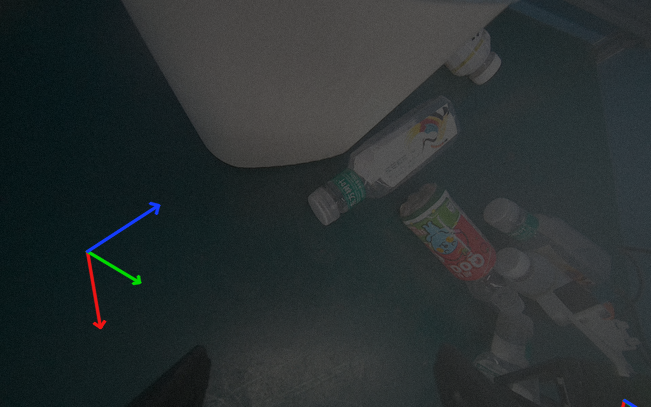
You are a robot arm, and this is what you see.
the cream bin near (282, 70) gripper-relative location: Left 0.021 meters, then up 0.097 meters, then forward 0.073 meters
